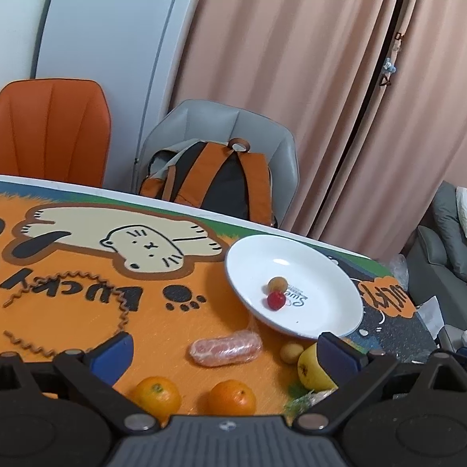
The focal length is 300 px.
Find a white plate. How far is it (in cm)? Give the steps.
Location: (323, 298)
Edges: (228, 251), (358, 325)
Size in the image = sqrt((358 - 228)^2 + (325 - 251)^2) = 150 px
Real size ≈ 20.1 cm
Depth = focal length * real size / size in the image = 300 * 20.1 / 150 = 40.2 cm
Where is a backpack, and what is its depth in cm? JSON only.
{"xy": [212, 176], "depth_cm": 75.7}
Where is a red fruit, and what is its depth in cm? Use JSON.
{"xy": [276, 298], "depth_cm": 37.6}
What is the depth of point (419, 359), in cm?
38.7
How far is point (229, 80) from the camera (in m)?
1.28
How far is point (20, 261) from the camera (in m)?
0.32
